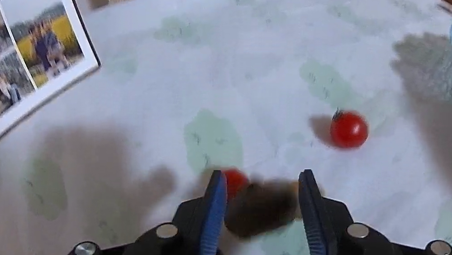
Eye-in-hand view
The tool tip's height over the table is 2 inches.
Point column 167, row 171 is 0 inches above the table.
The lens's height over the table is 7 inches.
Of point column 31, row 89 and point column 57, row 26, point column 57, row 26 is higher.
